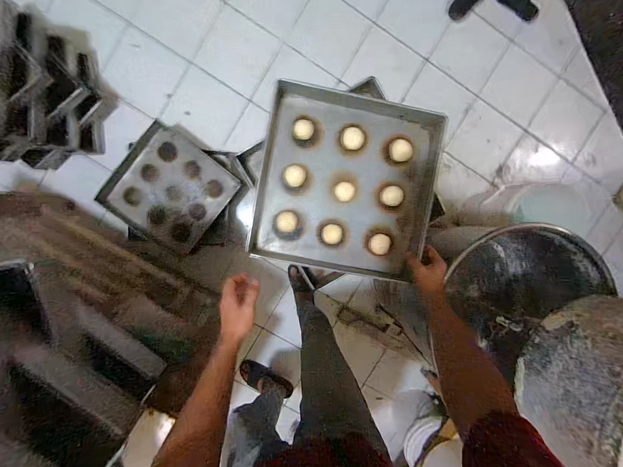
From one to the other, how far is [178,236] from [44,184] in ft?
2.114

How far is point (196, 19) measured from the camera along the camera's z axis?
4.174 ft

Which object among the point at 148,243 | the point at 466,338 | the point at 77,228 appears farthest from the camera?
the point at 148,243

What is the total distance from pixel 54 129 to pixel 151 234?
51.9cm

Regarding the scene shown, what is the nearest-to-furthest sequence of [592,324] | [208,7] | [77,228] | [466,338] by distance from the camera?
[592,324], [466,338], [77,228], [208,7]

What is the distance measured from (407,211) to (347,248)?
181 mm

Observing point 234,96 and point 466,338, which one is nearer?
point 466,338

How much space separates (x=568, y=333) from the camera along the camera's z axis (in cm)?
57.9

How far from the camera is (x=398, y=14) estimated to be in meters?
1.412

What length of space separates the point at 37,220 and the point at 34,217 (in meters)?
0.016

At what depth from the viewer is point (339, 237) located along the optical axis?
711 mm

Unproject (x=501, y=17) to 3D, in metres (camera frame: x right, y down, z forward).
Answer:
(0.935, -1.059, 1.381)

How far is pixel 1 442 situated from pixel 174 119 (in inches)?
48.76

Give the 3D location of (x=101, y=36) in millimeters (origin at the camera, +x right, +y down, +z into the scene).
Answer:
(-891, -833, 1190)

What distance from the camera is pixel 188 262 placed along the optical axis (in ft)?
3.831

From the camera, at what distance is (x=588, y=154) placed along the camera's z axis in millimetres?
1413

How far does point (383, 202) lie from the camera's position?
28.07 inches

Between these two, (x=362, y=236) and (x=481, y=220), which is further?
(x=481, y=220)

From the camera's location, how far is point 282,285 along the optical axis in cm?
135.5

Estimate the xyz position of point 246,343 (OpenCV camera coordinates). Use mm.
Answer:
(-313, 532, 1339)

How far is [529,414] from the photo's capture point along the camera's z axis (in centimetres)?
59.4

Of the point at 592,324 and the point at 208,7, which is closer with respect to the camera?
the point at 592,324

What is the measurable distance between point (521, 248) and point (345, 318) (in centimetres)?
80.0
